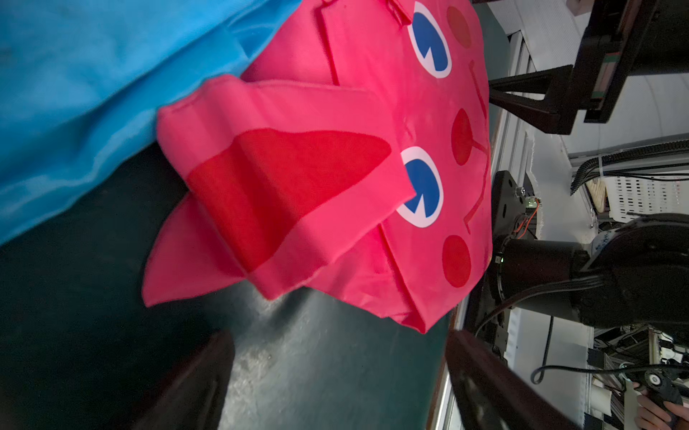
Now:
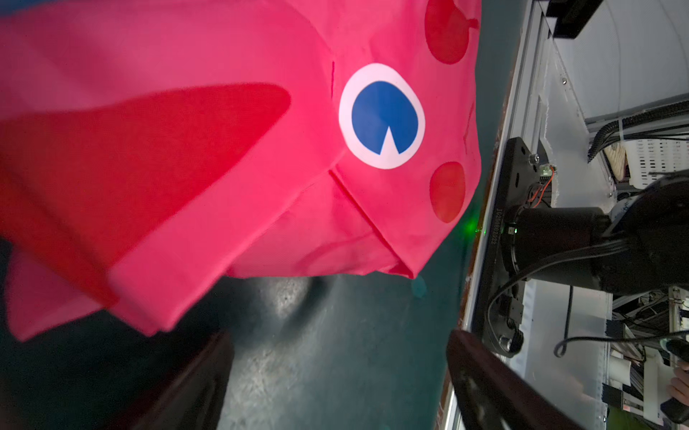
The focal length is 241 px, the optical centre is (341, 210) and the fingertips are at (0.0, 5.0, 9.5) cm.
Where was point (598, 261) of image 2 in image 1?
[577, 295]
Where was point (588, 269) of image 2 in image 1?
[568, 301]
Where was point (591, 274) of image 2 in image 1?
[571, 306]
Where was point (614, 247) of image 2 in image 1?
[592, 282]
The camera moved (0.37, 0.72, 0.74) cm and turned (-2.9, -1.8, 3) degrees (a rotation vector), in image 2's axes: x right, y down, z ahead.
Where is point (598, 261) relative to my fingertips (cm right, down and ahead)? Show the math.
Same point in image 1: (577, 295)
Lens distortion: small, but non-square pixels can throw off triangulation
Depth ≈ 17.8 cm
Right of the camera ≈ 19.0 cm
Down from the camera ≈ 3.6 cm
Offset = (right, down, depth) - fingertips = (19.0, 3.6, 17.8) - (0.0, 5.0, 9.5) = (19.0, -1.4, 8.3) cm
Would the fingertips close on that exact spot? no
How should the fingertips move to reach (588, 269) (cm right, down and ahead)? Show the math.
Same point in image 1: (568, 301)
Lens distortion: small
With the camera's turn undone = (568, 301) rotated by (2.9, 1.8, -3) degrees = (583, 278)
Parallax in y = 278 - 269 = 9 px, too small to triangulate
Depth ≈ 18.4 cm
Right of the camera ≈ 18.9 cm
Down from the camera ≈ 4.3 cm
Offset = (right, down, depth) - fingertips = (18.9, 4.3, 18.4) - (0.0, 5.0, 9.5) = (18.9, -0.7, 8.9) cm
Would the fingertips close on that exact spot? no
